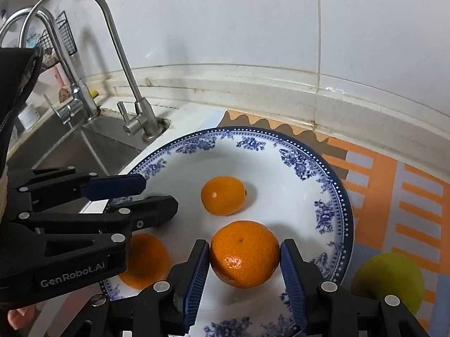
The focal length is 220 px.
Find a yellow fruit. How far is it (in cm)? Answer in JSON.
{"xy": [244, 250], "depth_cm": 10.9}
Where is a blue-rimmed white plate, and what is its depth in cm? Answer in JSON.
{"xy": [295, 193], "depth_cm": 17.9}
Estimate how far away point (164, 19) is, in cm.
24.4
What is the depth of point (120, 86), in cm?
41.8
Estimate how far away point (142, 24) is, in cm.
26.8
